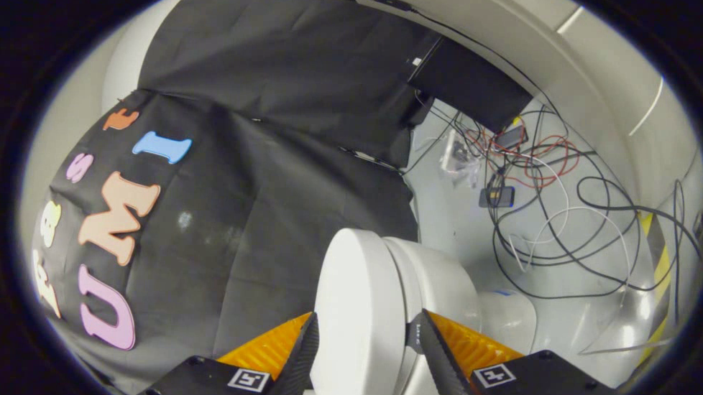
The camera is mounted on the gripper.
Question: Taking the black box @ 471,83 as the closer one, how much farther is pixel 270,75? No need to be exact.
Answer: about 431 millimetres

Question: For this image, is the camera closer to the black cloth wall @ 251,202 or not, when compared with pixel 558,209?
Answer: no

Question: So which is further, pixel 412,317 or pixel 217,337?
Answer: pixel 217,337

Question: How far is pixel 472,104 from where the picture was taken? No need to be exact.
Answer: about 529 millimetres

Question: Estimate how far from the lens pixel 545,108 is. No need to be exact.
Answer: about 406 millimetres

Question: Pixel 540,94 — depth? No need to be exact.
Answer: about 421 millimetres

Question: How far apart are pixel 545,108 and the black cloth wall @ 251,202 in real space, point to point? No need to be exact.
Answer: about 963 millimetres

